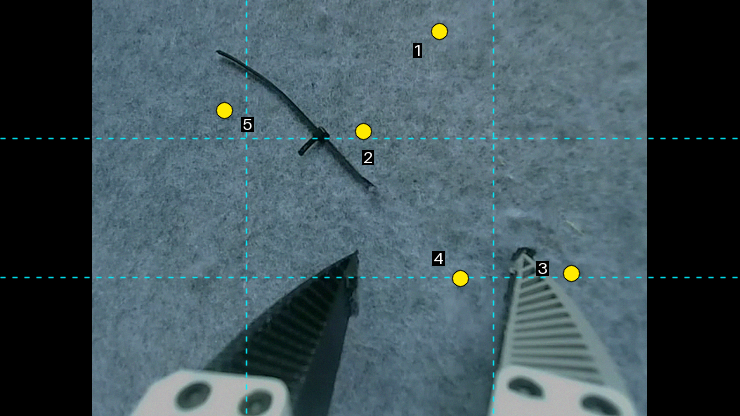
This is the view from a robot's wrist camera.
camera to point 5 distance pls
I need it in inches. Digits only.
7.1
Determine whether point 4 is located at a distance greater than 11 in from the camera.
No.
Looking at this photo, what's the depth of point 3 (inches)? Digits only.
4.6
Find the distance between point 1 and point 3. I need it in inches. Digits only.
3.8
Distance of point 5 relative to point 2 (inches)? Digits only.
2.8
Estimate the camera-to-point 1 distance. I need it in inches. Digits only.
5.8
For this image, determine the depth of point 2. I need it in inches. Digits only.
5.9
